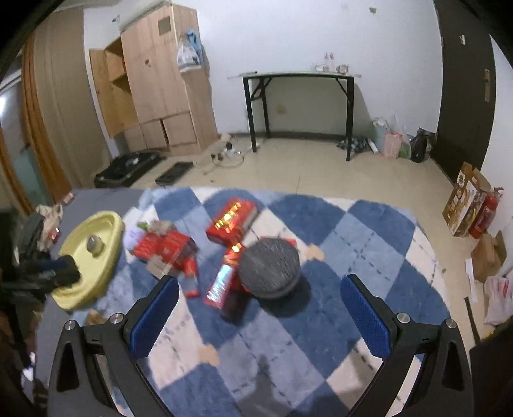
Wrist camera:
the red pack near (228, 227) breadth: 6.3 cm.
greater camera distance (the yellow basin, the red pack near (228, 227)): The yellow basin.
